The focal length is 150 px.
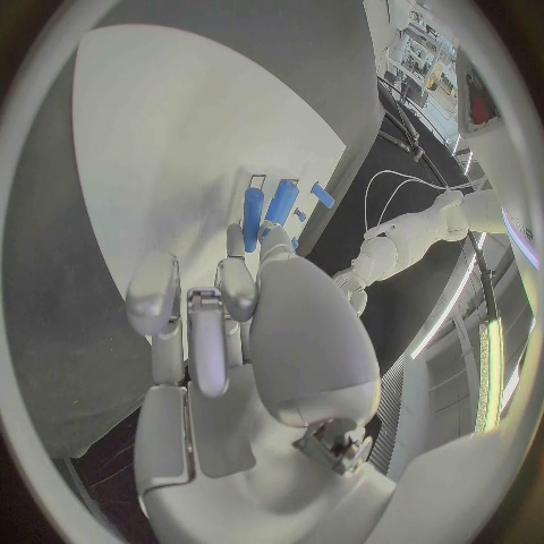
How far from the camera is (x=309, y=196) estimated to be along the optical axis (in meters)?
0.278

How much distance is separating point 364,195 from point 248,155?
2.385 feet

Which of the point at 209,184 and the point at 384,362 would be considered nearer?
the point at 209,184

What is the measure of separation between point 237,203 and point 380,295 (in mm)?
1039

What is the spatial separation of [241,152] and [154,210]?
0.244 ft

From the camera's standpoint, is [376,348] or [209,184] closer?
[209,184]

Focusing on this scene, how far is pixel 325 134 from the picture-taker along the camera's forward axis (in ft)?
0.591

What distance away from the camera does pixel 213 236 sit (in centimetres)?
14.5

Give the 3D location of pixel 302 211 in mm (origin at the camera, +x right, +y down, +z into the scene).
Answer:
(70, -96, 291)

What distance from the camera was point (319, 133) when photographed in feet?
0.546

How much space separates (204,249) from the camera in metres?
0.146

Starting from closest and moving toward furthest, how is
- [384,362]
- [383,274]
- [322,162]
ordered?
[322,162] < [383,274] < [384,362]

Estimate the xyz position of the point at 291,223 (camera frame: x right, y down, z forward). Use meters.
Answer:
(0.047, -0.073, 0.284)

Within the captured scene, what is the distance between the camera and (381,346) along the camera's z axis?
2.836 ft

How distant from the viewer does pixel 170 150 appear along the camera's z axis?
0.067m

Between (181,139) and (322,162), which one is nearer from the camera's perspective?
(181,139)

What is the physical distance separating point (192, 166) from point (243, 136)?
43 millimetres

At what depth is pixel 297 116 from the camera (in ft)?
0.399

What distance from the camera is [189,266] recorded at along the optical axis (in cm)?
14.2

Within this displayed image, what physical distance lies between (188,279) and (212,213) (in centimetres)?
6.6

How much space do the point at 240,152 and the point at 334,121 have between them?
177 mm

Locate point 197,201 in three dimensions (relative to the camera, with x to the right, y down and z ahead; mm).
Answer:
(-53, -43, 105)

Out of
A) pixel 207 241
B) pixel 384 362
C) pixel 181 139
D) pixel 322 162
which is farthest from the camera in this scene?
pixel 384 362
